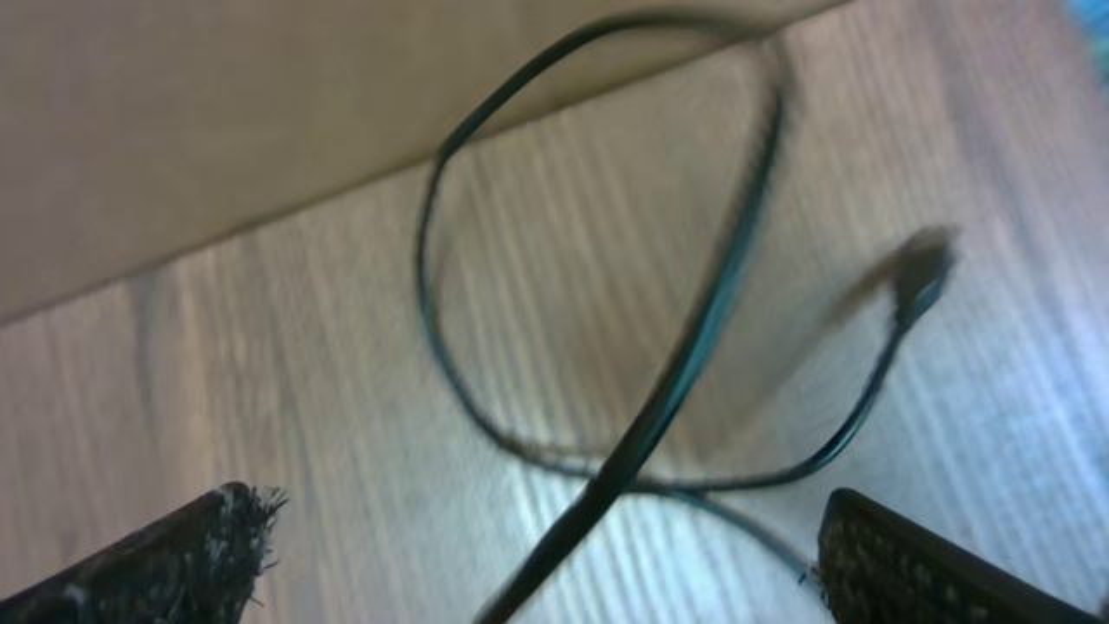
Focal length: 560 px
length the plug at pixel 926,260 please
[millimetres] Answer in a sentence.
At its longest, the plug at pixel 926,260 measures roughly 40 millimetres.
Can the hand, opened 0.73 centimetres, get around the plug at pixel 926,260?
no
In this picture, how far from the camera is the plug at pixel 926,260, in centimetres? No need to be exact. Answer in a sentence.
The distance between the lens and the plug at pixel 926,260 is 21 centimetres.
